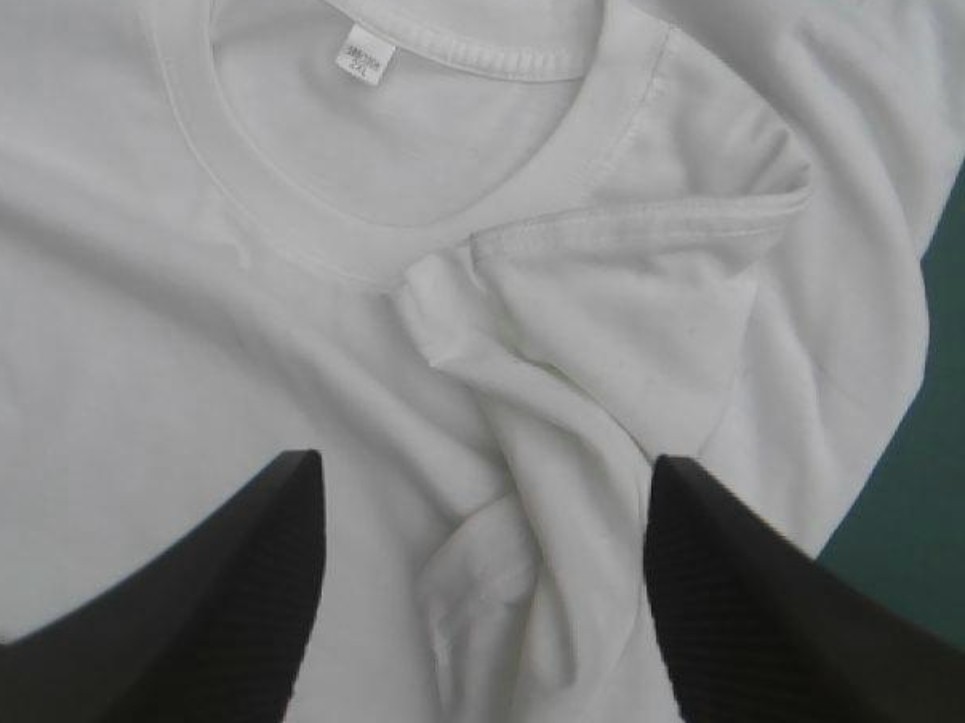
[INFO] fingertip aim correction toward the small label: Left: 4 centimeters / up: 6 centimeters
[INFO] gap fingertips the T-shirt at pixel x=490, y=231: 14 centimeters
